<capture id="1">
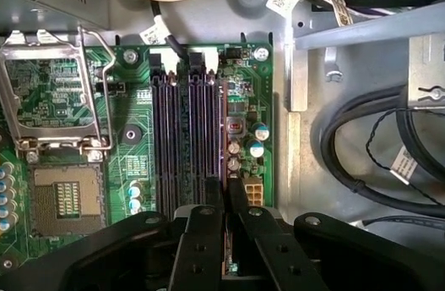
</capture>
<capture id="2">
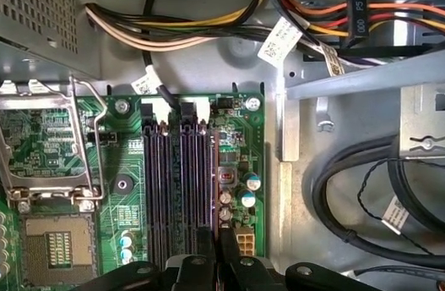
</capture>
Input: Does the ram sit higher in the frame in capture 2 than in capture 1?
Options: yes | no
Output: no
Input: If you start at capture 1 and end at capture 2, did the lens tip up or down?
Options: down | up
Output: up
